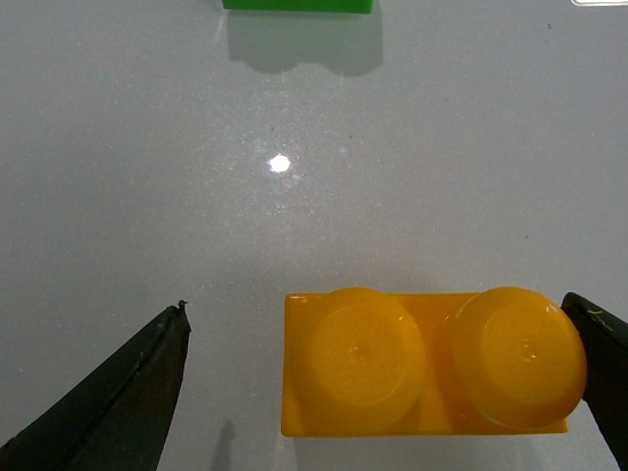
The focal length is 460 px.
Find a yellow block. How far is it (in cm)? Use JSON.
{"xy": [488, 362], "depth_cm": 8.4}
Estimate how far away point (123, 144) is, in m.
0.173
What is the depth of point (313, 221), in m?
0.162
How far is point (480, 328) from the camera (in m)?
0.087
